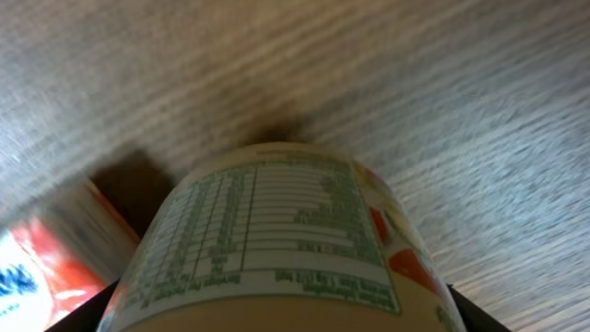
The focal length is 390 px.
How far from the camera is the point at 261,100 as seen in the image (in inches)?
4.37

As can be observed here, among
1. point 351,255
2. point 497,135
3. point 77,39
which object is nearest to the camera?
point 351,255

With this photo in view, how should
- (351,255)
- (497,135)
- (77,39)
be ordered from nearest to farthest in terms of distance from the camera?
(351,255)
(77,39)
(497,135)

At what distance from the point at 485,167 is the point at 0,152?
149mm

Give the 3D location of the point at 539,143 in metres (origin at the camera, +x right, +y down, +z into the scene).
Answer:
(0.078, -0.007, 0.125)

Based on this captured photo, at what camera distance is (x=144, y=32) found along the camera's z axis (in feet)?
0.33

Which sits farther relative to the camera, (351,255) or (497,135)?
(497,135)

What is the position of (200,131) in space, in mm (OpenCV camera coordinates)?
(-28, -10, 112)

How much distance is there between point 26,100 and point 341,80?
89 millimetres

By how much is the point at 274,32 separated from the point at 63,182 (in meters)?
0.08

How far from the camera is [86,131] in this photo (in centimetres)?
11.0

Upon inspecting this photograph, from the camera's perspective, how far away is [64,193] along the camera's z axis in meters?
0.11

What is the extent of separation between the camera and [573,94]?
12.0 cm

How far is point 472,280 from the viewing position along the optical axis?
0.14 metres

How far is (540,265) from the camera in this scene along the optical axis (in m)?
0.14

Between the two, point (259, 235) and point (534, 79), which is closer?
point (259, 235)

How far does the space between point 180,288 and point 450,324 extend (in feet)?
0.14

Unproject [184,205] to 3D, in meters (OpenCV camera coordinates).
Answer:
(-0.023, 0.008, 0.081)

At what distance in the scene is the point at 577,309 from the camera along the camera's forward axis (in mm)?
153

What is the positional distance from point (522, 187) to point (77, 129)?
14.2 cm

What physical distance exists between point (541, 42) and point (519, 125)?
25mm

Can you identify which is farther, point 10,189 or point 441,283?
point 10,189

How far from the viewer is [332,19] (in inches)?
4.14
